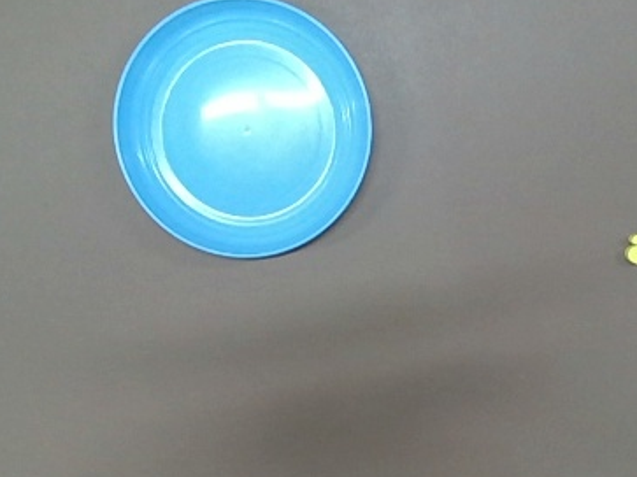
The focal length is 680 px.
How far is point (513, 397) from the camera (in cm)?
58.0
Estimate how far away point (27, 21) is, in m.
0.521
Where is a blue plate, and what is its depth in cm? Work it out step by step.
Location: (241, 100)
Edge pixels: (114, 126), (371, 126)
Span in pixels = 371 - 114 = 257 px
Real span: about 19.5 cm
Distance from the camera = focal length * real span / span in pixels = 680 * 19.5 / 257 = 51.6 cm
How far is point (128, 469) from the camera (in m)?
0.587
